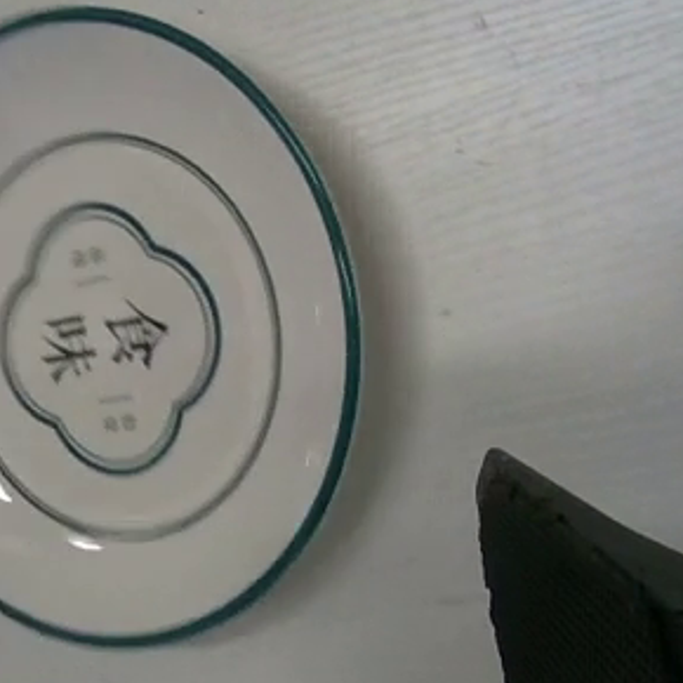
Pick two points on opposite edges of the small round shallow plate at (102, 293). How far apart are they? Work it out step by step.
Actual size ≈ 20.3 cm
Edges: (102, 10), (102, 641)
Apparent size = 641 − 10 = 631 px
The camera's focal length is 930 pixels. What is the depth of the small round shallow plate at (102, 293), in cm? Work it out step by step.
Distance = focal length × actual size / apparent size = 930 × 20.3 / 631 = 29.9 cm
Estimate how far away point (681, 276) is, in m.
0.233
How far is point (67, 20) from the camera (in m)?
0.289
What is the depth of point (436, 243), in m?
0.260
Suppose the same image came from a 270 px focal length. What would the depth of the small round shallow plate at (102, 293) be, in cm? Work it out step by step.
Distance = focal length × actual size / apparent size = 270 × 20.3 / 631 = 8.7 cm
